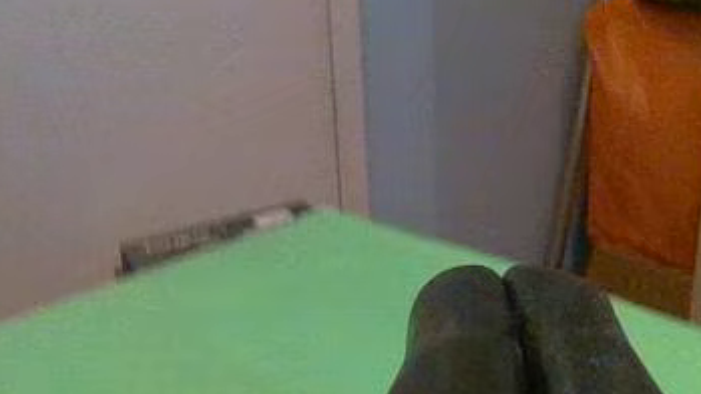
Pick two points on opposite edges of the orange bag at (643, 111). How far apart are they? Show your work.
Real size ≈ 31.0 cm
Edge pixels: (629, 250), (655, 4)
Size in pixels = √((655 − 629)² + (250 − 4)²) = 247 px
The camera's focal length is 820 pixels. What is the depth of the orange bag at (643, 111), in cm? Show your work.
Depth = focal length × real size / size in pixels = 820 × 31.0 / 247 = 102.9 cm
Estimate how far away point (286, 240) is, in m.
0.527
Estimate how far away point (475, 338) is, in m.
0.079
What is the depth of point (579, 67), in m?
1.108
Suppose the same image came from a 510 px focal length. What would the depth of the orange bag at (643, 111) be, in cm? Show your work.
Depth = focal length × real size / size in pixels = 510 × 31.0 / 247 = 64.0 cm
